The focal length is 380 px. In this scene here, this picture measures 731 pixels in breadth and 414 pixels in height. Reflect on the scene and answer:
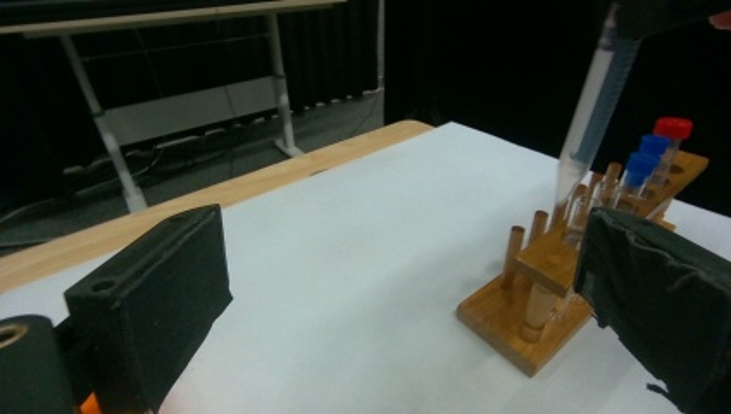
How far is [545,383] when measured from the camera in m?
0.247

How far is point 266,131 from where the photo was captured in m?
2.194

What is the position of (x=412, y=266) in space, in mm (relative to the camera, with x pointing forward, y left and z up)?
(345, -43, -54)

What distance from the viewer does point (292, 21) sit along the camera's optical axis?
6.974ft

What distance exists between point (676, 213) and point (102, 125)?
1.692m

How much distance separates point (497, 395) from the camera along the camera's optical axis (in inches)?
9.50

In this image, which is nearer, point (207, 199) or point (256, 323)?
point (256, 323)

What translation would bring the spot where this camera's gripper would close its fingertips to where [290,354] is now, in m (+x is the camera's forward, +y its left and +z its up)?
(0.157, 0.064, -0.099)

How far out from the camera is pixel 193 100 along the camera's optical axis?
1613mm

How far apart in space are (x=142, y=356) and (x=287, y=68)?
7.804 ft

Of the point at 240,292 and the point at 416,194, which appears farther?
the point at 416,194

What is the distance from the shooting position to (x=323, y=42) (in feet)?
7.546

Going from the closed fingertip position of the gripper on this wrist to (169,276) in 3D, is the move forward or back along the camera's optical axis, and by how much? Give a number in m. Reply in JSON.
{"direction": "back", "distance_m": 0.044}

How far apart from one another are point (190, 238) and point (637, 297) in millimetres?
90

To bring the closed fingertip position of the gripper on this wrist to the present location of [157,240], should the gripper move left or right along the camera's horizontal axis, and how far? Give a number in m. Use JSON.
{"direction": "left", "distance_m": 0.050}

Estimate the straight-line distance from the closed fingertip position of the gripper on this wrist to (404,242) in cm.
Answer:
26.2

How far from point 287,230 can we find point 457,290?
0.600 ft

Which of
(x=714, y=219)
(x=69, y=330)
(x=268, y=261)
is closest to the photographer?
(x=69, y=330)

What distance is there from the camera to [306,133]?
216.8 centimetres

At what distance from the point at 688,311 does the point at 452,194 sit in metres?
0.389

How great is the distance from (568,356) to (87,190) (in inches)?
79.34

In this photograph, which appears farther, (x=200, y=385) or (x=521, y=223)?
(x=521, y=223)

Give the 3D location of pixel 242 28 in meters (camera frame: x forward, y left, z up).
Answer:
(1.862, 0.616, 0.897)

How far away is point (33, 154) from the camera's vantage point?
1318mm

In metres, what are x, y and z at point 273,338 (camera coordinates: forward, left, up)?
(0.281, 0.069, -0.099)

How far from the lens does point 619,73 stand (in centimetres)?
17.0

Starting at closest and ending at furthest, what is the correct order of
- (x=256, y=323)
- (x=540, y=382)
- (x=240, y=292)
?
(x=540, y=382) → (x=256, y=323) → (x=240, y=292)
